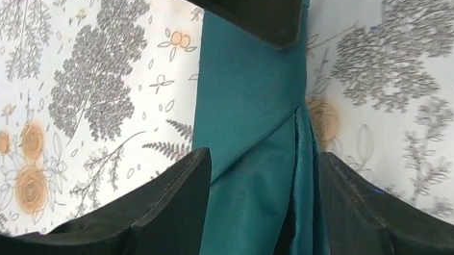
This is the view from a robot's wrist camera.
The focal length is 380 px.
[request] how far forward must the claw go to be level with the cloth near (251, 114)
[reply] Something like 5.1 centimeters.
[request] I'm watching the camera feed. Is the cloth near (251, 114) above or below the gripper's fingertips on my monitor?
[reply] The cloth near (251, 114) appears above the gripper's fingertips in the photo.
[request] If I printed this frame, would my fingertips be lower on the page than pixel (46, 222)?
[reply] No.
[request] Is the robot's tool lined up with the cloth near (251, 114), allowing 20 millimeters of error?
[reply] No
